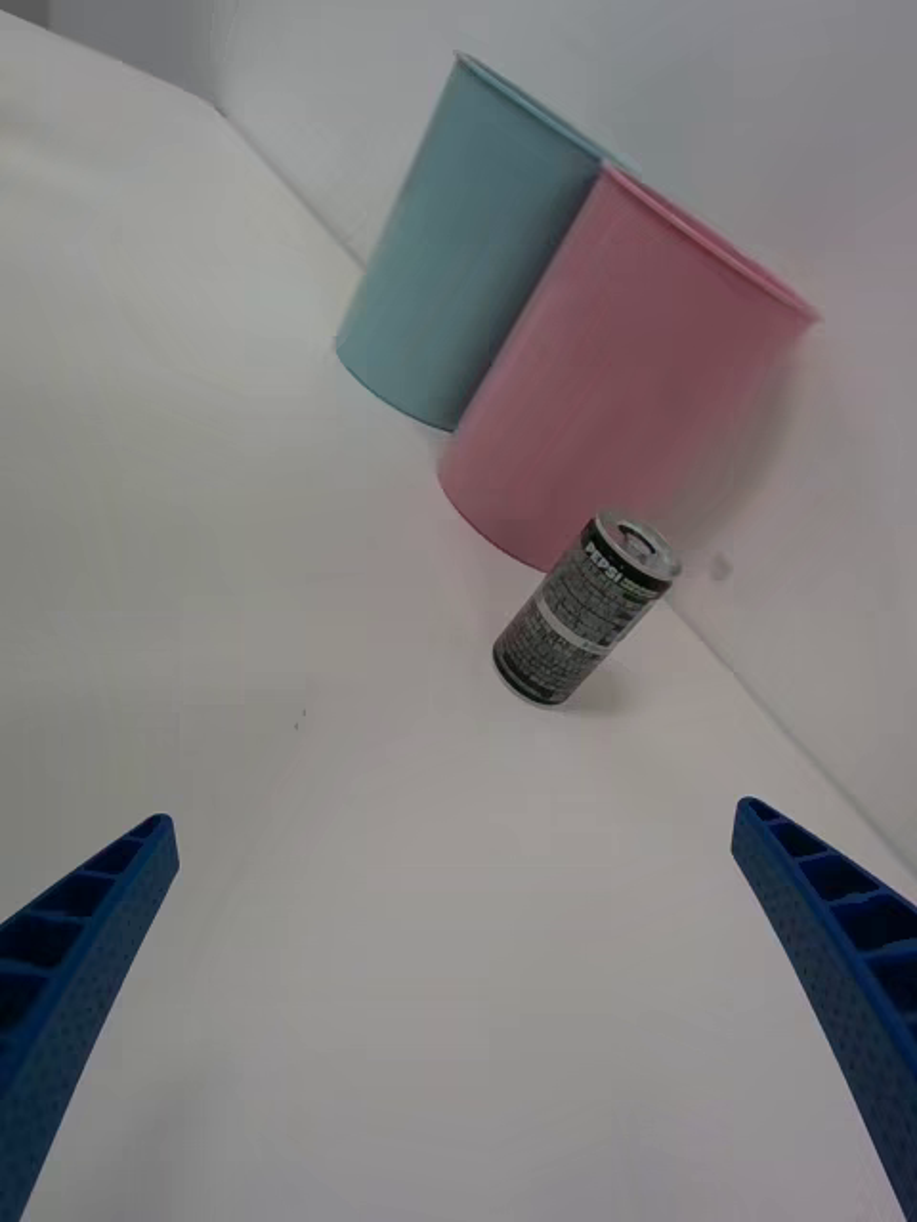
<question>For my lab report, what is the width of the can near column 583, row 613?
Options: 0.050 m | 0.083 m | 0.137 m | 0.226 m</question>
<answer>0.050 m</answer>
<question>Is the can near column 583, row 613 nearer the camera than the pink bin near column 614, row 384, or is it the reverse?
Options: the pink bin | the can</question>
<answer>the can</answer>
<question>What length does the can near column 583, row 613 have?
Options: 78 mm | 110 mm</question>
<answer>110 mm</answer>
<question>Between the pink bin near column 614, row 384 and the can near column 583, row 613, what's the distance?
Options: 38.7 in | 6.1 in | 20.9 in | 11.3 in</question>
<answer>6.1 in</answer>
